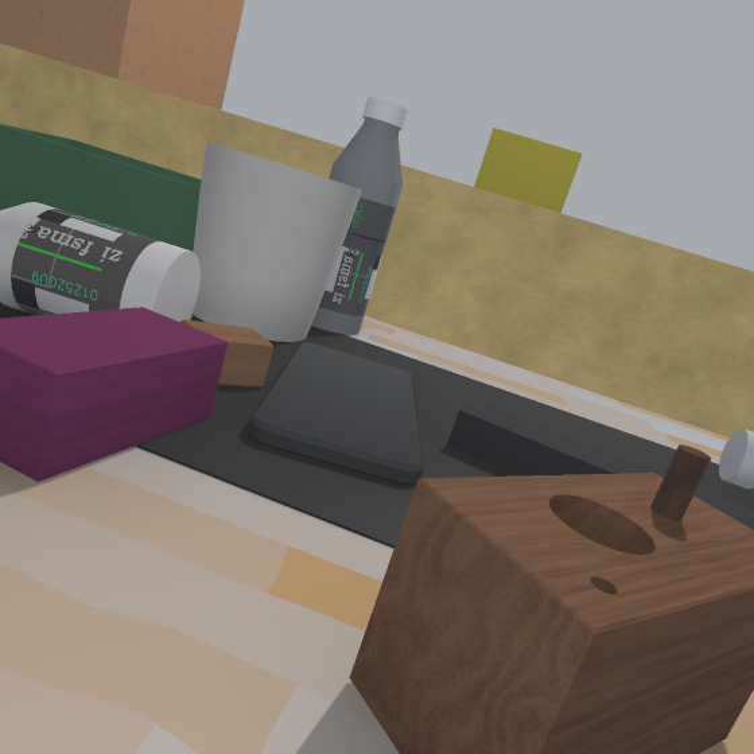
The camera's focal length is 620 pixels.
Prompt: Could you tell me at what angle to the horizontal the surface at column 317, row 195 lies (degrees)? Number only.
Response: 86

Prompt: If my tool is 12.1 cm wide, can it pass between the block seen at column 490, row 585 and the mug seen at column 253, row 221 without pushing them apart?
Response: Yes

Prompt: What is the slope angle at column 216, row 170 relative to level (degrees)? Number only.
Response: 86

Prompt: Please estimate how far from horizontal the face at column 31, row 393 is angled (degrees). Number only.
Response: 90

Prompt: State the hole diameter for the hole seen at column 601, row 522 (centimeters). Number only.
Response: 2.2

